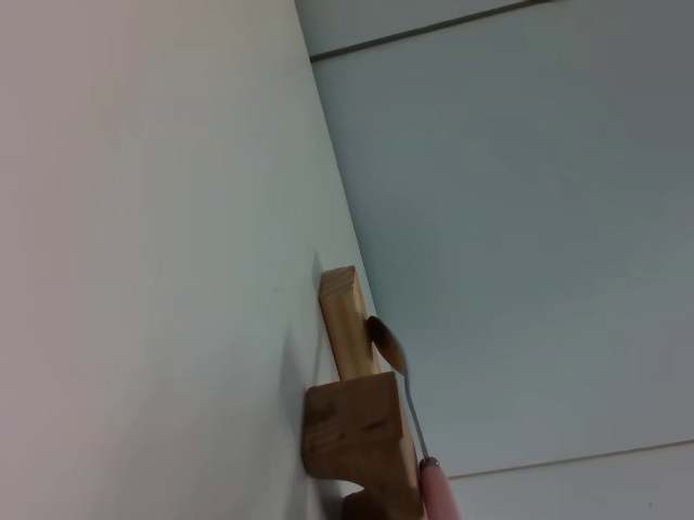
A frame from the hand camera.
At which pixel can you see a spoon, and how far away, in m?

(388, 345), 0.271 m

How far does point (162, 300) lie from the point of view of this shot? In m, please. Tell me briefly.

Maybe 0.115 m.

